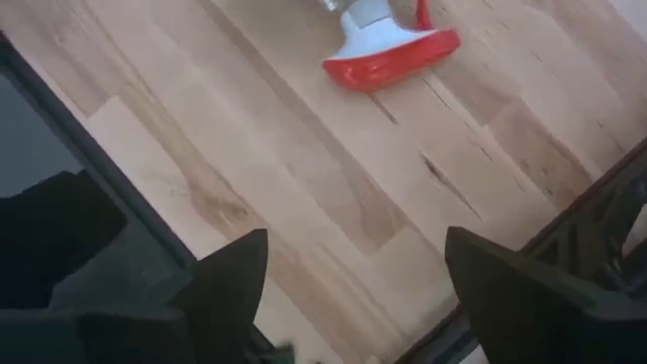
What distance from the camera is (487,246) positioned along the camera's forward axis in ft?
0.292

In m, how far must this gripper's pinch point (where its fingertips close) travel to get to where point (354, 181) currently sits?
0.142

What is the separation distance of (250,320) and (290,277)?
0.165m

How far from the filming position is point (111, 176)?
0.837 ft

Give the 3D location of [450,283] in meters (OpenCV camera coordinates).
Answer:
(0.094, 0.075, 0.246)

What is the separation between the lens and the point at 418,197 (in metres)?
0.248

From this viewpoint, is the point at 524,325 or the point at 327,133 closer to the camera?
the point at 524,325

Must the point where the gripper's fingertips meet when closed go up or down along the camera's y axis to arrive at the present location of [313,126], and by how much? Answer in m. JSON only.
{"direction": "up", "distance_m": 0.063}

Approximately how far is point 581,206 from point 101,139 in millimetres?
366

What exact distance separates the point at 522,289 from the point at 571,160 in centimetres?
22.9

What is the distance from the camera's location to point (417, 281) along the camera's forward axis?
247 mm

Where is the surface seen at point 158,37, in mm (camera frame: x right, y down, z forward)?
(-132, -115, 255)

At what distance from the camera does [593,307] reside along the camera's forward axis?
57mm

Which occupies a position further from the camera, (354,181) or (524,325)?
(354,181)

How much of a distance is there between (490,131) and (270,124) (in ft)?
0.550

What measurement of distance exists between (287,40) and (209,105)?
0.257ft

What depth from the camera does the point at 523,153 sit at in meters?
0.246

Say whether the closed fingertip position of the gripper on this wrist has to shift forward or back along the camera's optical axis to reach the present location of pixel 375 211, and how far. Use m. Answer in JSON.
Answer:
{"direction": "forward", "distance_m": 0.139}

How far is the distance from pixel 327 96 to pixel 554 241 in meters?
0.193

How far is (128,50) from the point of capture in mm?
256

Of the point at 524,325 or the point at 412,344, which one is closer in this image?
the point at 524,325

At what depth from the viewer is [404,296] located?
0.809 ft

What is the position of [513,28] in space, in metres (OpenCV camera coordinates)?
(0.143, -0.119, 0.247)

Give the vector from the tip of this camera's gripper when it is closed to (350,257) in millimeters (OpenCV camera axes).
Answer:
(8, 37, 139)

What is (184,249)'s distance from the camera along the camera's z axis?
0.830 feet
